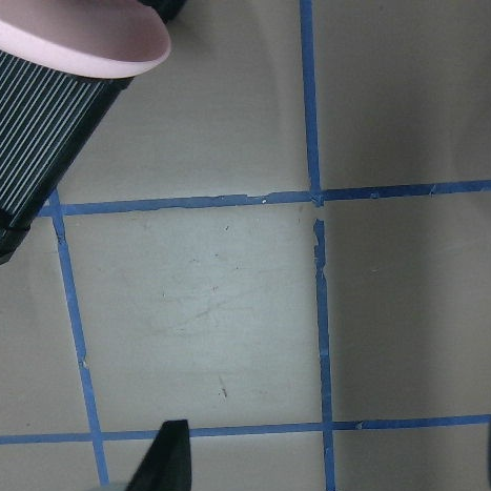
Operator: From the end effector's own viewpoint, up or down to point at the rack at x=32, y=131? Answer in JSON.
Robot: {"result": "up"}
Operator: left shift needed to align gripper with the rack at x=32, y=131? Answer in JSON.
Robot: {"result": true}
